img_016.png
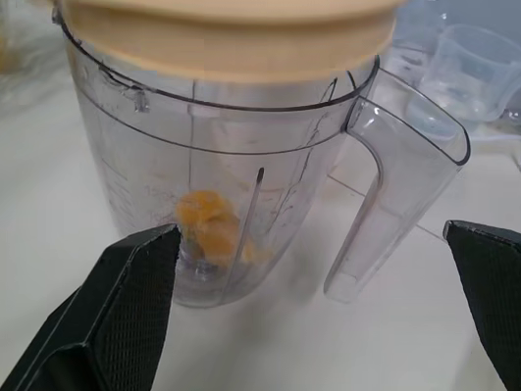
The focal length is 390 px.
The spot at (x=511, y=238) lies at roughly 7.8 centimeters from the camera.
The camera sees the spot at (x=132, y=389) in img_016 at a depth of 6.7 centimeters.
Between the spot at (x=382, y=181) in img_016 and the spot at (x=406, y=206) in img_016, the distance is 1.6 centimeters.
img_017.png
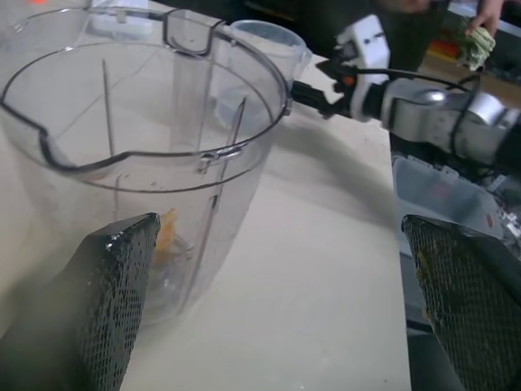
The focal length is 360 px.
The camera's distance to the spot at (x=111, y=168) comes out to 10.8 centimeters.
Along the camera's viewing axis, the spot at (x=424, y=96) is 38.4 centimeters out.
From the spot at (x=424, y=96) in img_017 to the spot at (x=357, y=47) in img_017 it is 9.0 centimeters.
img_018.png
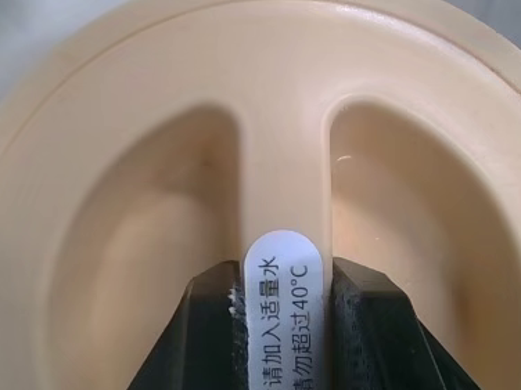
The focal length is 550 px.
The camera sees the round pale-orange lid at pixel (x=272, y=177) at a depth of 9.7 centimeters.
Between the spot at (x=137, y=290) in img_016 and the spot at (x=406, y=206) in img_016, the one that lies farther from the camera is the spot at (x=406, y=206) in img_016.
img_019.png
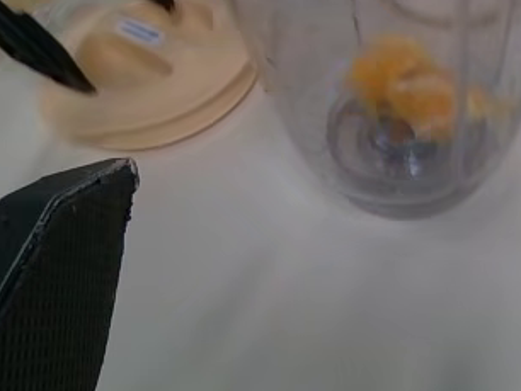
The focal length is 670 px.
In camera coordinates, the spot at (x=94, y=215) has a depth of 8.7 centimeters.
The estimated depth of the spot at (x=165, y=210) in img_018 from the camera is 11.2 centimeters.
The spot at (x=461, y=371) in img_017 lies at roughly 7.5 centimeters from the camera.
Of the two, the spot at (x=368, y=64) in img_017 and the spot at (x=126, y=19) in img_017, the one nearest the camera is the spot at (x=126, y=19) in img_017.
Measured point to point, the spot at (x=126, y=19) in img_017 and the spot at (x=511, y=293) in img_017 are 21.0 centimeters apart.
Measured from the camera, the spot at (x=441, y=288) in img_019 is 26.7 centimeters away.
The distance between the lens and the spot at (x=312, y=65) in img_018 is 10.6 centimeters.
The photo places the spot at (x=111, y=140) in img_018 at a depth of 10.3 centimeters.
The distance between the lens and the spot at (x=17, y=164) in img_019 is 37.8 centimeters.
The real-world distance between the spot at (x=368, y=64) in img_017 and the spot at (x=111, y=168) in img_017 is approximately 36.3 centimeters.
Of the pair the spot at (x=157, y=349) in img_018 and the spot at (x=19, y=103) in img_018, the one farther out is the spot at (x=19, y=103) in img_018.
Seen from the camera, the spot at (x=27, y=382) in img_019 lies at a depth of 6.9 centimeters.
